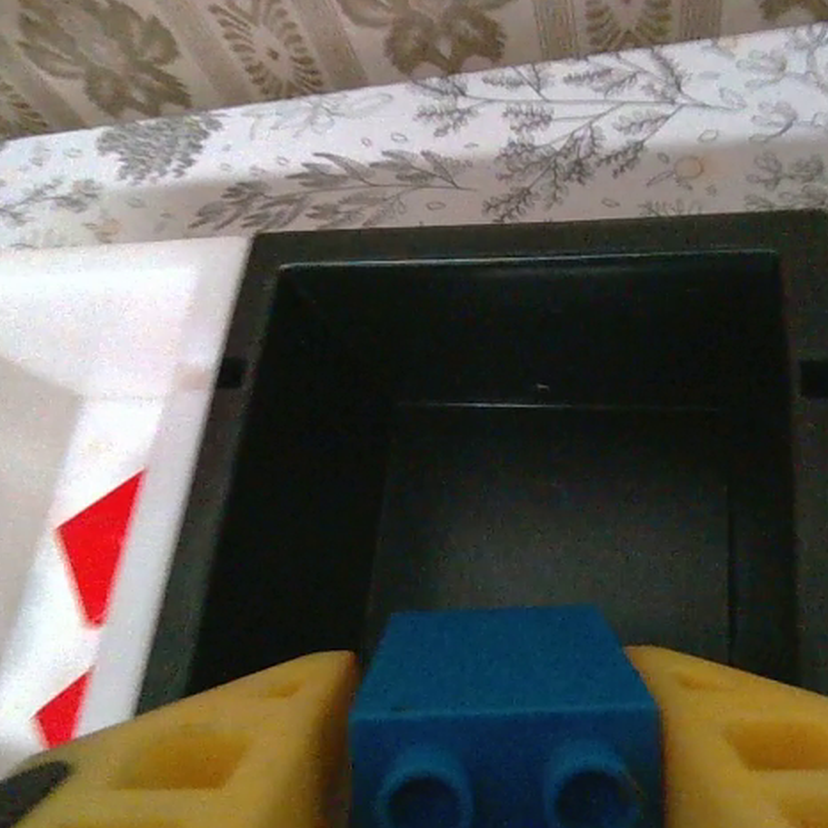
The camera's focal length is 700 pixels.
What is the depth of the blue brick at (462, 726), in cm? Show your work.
Real size ≈ 3.2 cm
Edge pixels: (349, 726), (661, 726)
Size in the image = 661 - 349 = 312 px
Distance = focal length · real size / size in the image = 700 · 3.2 / 312 = 7.2 cm
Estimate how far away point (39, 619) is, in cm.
22.1
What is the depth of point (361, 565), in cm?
18.9
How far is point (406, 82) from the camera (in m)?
0.290
